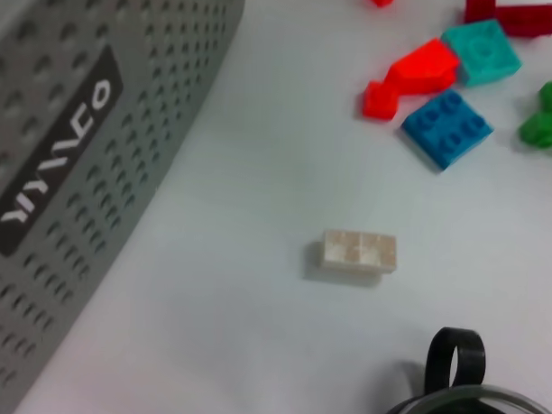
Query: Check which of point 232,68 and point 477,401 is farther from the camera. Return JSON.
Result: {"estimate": "point 232,68"}
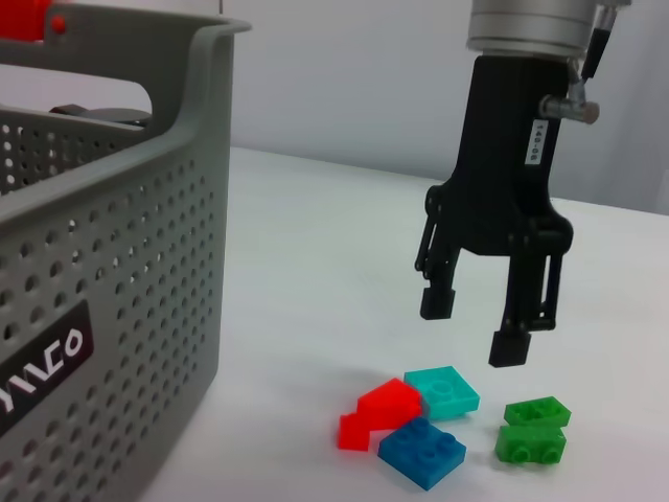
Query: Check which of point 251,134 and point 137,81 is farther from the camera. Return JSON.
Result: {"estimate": "point 251,134"}
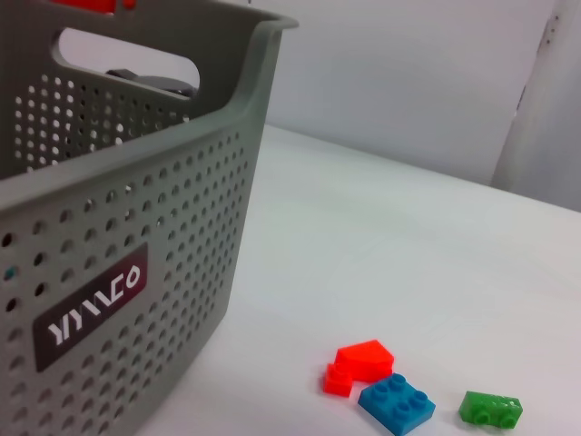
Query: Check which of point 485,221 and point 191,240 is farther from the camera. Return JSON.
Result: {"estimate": "point 485,221"}
